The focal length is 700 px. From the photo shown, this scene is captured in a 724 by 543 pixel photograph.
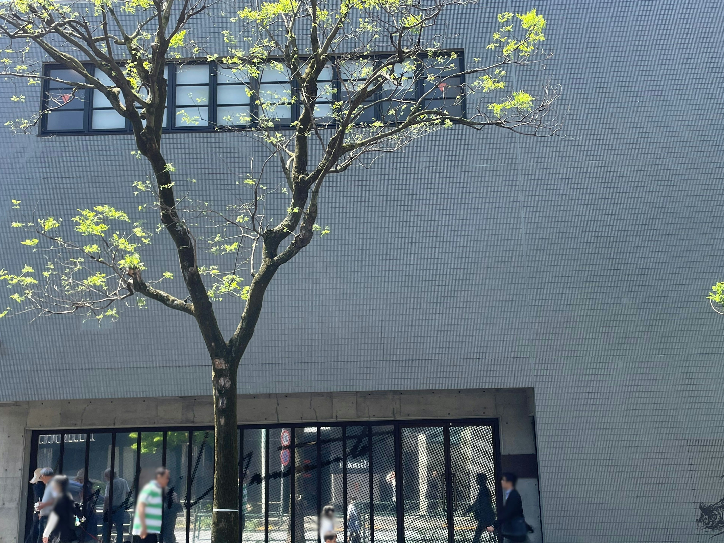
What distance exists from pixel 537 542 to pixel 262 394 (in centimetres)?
595

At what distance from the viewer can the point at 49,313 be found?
1301cm

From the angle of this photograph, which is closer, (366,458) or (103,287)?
(103,287)

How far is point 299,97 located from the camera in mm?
12876

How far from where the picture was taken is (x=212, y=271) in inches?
389

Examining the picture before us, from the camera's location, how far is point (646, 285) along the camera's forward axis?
43.2ft

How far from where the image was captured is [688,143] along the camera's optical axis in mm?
13571

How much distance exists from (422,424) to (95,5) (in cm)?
951

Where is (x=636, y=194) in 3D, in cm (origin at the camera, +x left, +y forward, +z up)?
(-529, 1345, 148)

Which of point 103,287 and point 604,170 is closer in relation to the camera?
point 103,287

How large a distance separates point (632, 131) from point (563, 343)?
4393mm

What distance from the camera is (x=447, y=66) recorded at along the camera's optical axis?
45.4 feet

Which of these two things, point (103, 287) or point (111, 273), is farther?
point (111, 273)

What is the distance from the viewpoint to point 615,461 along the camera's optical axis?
12.5 meters

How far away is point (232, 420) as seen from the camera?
8398mm

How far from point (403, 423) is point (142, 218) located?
660cm

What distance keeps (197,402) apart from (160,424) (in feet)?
2.92

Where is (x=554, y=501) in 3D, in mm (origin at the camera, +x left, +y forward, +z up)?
(-3428, 12380, -4098)

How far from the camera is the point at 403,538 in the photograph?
13.7 m

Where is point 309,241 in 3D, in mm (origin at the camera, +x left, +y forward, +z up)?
(737, 9827, 419)

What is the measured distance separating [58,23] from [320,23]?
188 inches
